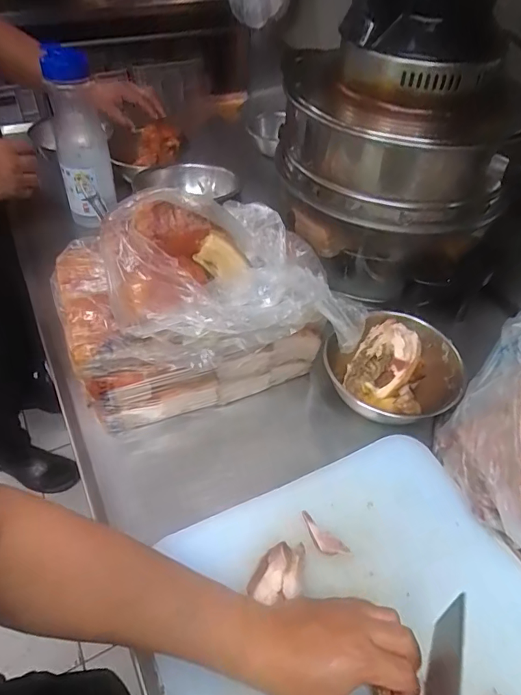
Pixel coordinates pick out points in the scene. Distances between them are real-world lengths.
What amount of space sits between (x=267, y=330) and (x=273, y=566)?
23.7 centimetres

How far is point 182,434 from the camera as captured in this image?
0.623 metres

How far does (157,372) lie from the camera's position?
0.517m

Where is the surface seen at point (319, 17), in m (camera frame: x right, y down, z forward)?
(0.141, -0.783, 1.113)

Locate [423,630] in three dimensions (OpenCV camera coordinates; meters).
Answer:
(0.146, 0.254, 0.420)

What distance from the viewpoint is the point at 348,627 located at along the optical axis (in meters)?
0.365

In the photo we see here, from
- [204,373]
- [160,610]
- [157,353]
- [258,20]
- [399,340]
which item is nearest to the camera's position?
[160,610]

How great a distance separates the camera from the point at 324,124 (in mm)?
574

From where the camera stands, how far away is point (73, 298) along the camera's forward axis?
50.7 cm

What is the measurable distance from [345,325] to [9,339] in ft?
3.067

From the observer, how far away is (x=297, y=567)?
1.431 feet

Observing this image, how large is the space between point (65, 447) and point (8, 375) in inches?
13.38

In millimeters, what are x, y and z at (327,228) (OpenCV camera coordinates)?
(89, -158, 624)

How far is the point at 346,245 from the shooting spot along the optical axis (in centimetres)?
63.1

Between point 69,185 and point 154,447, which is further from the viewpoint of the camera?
point 69,185

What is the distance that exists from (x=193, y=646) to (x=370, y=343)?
0.404 metres

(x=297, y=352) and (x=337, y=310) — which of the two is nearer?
(x=337, y=310)

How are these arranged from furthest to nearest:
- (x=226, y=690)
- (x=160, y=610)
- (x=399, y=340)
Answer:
(x=399, y=340) > (x=226, y=690) > (x=160, y=610)

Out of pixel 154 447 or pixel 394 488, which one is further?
pixel 154 447

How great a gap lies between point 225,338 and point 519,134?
0.392 metres

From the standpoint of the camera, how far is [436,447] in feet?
1.800

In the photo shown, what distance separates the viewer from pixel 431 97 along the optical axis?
1.679 ft

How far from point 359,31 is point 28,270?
70.0cm
